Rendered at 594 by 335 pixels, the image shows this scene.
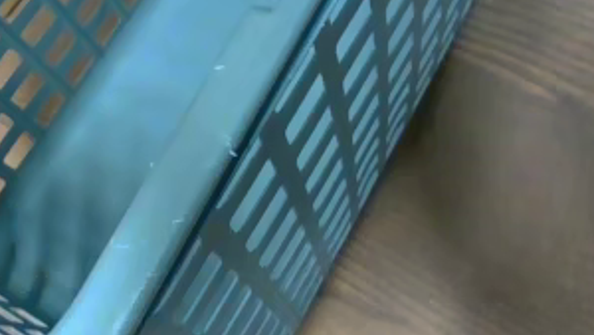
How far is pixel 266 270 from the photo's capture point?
0.260 metres

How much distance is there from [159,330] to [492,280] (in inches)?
10.06

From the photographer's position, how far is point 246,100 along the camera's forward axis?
15.1 cm

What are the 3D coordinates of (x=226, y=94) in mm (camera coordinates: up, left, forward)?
(17, 16, 152)

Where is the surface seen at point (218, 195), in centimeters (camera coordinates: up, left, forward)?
(-0.7, 1.8, 14.9)

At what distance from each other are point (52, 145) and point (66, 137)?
0.011m

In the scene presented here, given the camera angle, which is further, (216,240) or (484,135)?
(484,135)

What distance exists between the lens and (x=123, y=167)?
1.475ft

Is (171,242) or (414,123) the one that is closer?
(171,242)

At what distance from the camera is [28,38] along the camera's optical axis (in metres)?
0.428

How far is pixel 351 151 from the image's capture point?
302mm

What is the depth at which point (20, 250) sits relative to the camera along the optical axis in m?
0.438

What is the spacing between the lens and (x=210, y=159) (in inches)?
5.76

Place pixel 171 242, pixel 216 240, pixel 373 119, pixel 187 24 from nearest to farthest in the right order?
pixel 171 242, pixel 216 240, pixel 373 119, pixel 187 24

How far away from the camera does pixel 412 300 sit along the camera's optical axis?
1.288 ft

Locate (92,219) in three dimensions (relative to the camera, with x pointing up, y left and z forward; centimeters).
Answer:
(-3.6, 13.9, 43.8)

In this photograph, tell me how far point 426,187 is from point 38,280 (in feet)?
0.869

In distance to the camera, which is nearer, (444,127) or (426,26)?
(426,26)

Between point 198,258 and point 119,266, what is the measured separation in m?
0.054

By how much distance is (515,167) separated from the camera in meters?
0.416

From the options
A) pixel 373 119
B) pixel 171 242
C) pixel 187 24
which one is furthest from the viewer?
pixel 187 24

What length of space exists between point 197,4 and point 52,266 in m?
0.219

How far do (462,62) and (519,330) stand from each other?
0.191 m
